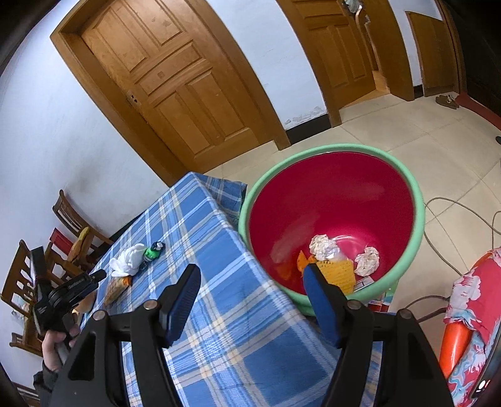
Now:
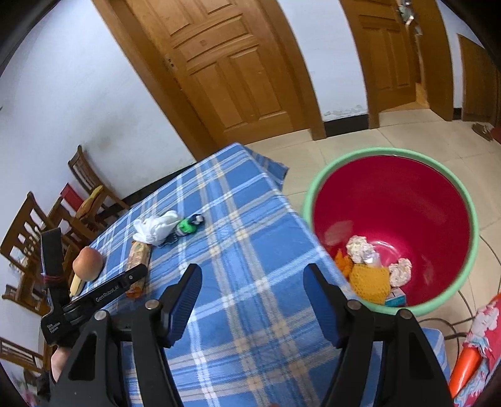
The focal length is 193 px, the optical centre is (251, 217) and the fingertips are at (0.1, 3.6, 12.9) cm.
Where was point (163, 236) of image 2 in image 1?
[137, 264]
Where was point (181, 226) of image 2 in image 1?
[147, 253]
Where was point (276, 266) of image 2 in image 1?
[214, 274]
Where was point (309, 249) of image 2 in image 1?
[237, 256]
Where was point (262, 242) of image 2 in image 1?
[204, 256]
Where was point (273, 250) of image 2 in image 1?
[212, 262]
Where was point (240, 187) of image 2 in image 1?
[190, 213]
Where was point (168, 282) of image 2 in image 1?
[143, 300]
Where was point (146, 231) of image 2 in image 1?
[121, 265]
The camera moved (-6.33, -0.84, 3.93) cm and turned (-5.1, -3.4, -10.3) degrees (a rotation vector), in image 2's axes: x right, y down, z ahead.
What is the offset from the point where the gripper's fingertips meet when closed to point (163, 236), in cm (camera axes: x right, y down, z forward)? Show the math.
Same point in image 1: (137, 264)
Lens distortion: too large to triangulate
Estimated depth ≈ 23.4 cm
Right of the camera ≈ -11.5 cm
Down from the camera ≈ 2.5 cm
Offset = (right, down, depth) − fingertips = (-11.5, 2.5, 23.4) − (0.1, 3.6, 12.9) = (-11.6, -1.1, 10.5) cm
Between the fingers? no
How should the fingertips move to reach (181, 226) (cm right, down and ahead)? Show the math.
Same point in image 1: (147, 253)
Lens distortion: too large to triangulate
Estimated depth ≈ 24.5 cm
Right of the camera ≈ -9.3 cm
Down from the camera ≈ 1.2 cm
Offset = (right, down, depth) − fingertips = (-9.3, 1.2, 24.5) − (0.1, 3.6, 12.9) = (-9.4, -2.4, 11.6) cm
Between the fingers? no
